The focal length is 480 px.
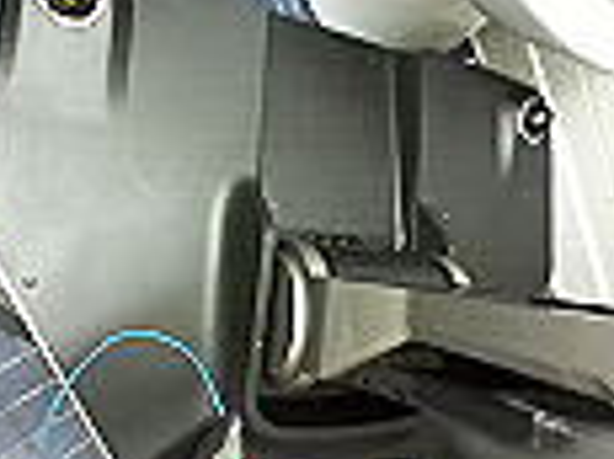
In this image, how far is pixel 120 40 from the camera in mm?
397

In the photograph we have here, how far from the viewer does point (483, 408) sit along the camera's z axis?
24.7 centimetres

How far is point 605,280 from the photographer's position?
0.991 metres

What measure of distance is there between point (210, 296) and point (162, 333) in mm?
51

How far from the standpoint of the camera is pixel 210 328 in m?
0.408

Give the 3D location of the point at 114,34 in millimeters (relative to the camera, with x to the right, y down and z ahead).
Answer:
(-159, -161, 395)

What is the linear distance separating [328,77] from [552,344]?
0.378 metres

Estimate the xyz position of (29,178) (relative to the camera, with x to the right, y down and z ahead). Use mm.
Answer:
(-213, -39, 360)

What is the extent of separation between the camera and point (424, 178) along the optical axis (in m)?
0.527

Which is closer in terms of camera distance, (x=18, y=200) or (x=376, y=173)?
(x=18, y=200)

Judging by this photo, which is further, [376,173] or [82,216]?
[376,173]

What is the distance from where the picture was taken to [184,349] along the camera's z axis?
0.396 m

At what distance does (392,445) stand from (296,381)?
142 mm

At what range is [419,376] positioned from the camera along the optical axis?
0.294 meters

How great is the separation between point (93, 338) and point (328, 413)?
21.0 cm

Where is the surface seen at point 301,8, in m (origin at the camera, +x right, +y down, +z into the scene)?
(-0.009, -0.351, 0.770)

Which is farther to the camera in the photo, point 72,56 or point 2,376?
point 2,376

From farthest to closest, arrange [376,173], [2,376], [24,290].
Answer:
[2,376], [376,173], [24,290]

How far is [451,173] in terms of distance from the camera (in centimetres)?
54.3

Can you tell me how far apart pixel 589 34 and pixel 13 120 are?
0.525 meters

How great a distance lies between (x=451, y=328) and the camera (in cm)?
26.8

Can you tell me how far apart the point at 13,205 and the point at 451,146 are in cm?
43.3

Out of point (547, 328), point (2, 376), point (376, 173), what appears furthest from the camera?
point (2, 376)
